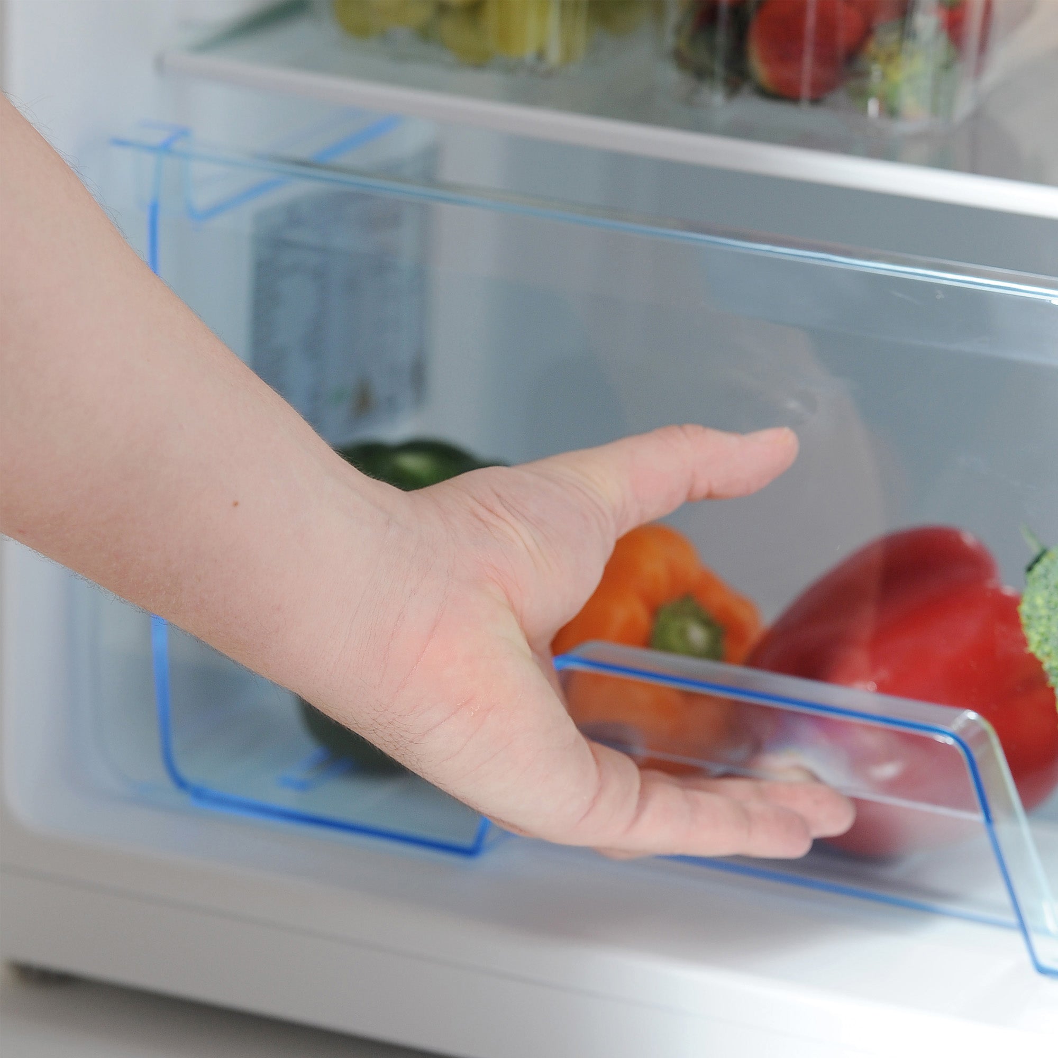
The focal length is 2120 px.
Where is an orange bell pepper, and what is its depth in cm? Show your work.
Pixel: (659, 620)
Edge pixels: (653, 766), (665, 527)
Size in pixels = sqrt((665 - 653)**2 + (766 - 527)**2) = 239 px
Actual size ~ 8.5 cm
Depth = focal length * actual size / size in pixels = 2120 * 8.5 / 239 = 75.4 cm
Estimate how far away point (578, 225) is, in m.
0.698
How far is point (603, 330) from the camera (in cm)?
71.1
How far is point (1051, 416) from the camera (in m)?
0.662
